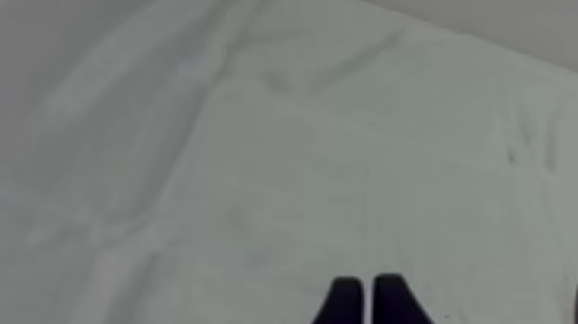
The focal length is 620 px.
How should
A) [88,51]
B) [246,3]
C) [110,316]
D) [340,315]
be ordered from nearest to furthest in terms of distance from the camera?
[340,315]
[110,316]
[88,51]
[246,3]

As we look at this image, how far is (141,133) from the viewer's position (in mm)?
423

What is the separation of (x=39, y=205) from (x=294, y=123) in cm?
19.4

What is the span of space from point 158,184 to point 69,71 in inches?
5.60

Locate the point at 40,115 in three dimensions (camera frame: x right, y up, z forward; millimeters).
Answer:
(-180, 33, 420)

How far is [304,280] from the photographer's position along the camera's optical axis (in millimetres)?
347

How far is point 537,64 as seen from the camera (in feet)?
1.994

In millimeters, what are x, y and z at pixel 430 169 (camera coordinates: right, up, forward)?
(102, -6, 442)

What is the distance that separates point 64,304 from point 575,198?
14.61 inches

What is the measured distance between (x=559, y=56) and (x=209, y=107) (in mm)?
390

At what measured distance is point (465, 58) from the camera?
584 millimetres

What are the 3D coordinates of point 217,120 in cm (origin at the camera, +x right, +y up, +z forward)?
(-5.2, 3.0, 44.7)

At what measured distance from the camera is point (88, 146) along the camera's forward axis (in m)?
0.407

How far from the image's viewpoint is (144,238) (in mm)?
356

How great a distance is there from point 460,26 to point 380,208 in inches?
12.18

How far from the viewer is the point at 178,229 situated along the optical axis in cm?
36.5

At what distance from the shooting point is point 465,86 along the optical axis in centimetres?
54.4

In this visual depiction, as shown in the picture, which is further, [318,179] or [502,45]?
[502,45]

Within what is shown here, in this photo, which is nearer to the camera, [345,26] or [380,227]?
[380,227]

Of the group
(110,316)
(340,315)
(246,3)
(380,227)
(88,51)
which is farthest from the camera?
(246,3)

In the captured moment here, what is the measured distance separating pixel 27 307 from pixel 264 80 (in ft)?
0.866

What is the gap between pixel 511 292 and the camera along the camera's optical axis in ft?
1.184
